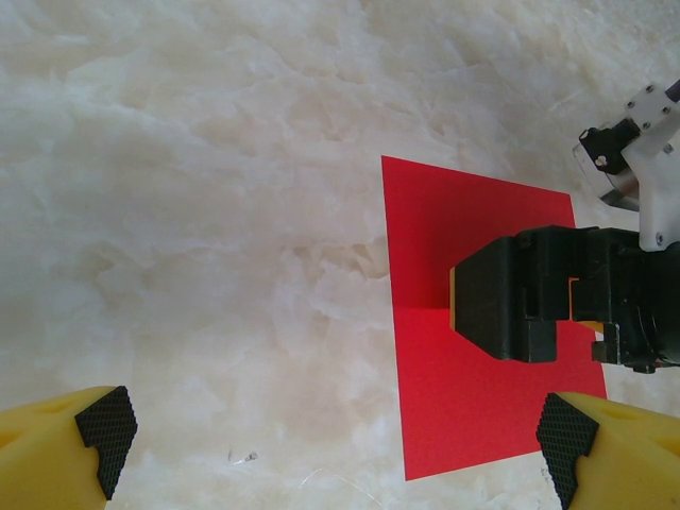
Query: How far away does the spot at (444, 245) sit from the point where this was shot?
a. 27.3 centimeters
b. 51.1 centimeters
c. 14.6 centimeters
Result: a
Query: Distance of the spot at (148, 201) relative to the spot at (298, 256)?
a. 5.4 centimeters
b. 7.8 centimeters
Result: b
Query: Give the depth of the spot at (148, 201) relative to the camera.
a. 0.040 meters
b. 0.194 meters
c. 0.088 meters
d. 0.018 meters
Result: b
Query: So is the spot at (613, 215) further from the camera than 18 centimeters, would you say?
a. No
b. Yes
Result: b
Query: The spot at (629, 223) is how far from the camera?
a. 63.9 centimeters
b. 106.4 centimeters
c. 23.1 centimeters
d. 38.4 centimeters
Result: d
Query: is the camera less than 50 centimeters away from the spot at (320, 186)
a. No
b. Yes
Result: b
